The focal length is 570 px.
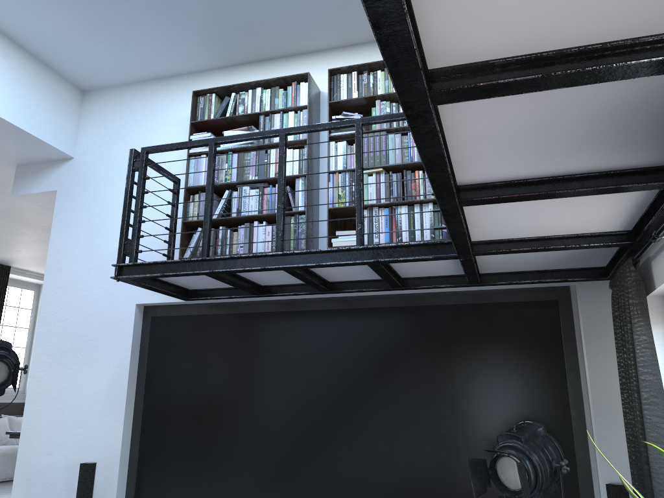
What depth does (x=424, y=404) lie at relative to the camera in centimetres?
398

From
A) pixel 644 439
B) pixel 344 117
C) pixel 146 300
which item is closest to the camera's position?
pixel 644 439

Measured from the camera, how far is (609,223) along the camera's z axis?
9.21 feet

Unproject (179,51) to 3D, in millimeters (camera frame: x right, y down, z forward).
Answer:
(-1309, -1495, 4926)

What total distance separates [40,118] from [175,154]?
121 cm

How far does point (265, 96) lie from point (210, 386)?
92.3 inches

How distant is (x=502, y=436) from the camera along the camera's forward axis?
296 centimetres

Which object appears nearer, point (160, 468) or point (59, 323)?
point (160, 468)

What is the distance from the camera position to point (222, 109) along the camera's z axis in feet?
15.5

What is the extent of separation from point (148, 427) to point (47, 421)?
880 mm

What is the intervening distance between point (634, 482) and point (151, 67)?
478 cm

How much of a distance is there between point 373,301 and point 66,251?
9.20 ft

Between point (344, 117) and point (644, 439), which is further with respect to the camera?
point (344, 117)

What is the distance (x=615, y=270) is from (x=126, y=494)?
12.7 ft

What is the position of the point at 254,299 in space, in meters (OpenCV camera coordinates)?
(-0.61, 0.58, 4.53)

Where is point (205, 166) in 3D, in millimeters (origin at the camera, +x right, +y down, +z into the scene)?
(-1014, -472, 4596)

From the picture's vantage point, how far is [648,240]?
9.22 ft

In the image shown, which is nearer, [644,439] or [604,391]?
[644,439]

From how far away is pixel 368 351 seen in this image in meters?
4.20

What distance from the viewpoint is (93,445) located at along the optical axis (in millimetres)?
4496

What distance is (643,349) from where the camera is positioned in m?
2.82

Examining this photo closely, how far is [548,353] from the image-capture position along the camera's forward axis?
12.6ft

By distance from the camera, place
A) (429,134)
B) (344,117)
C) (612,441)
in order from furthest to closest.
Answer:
(344,117) → (612,441) → (429,134)
